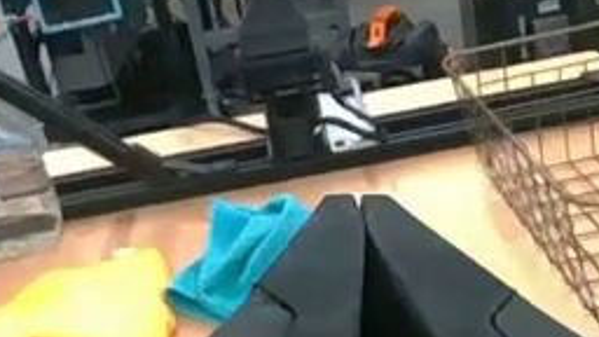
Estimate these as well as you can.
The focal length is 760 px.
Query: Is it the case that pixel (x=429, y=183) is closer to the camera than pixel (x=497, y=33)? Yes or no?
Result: yes
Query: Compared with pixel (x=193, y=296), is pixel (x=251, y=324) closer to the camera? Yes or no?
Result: yes
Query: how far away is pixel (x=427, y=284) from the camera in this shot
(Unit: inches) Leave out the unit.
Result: 3.1
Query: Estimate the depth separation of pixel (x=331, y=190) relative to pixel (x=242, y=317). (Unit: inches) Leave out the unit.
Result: 26.6
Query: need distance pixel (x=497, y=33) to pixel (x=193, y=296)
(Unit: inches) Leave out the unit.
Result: 77.3
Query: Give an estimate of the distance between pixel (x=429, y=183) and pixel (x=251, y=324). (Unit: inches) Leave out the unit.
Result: 26.3
